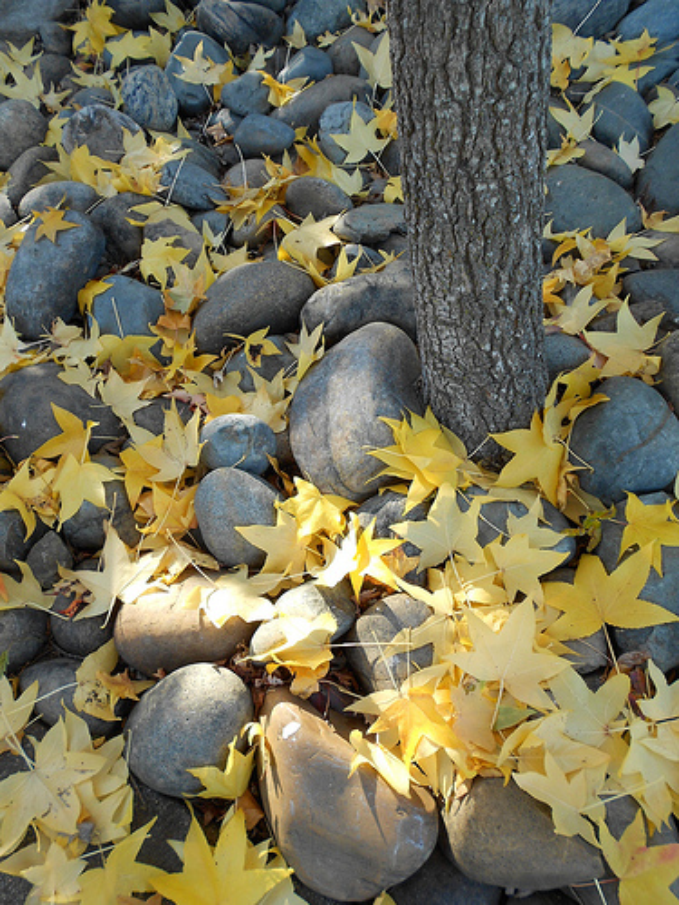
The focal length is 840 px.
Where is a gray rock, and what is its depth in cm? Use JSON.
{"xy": [353, 408], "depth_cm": 84.1}
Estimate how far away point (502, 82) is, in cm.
65.1
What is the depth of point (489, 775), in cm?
66.8
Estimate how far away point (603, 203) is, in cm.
104.2
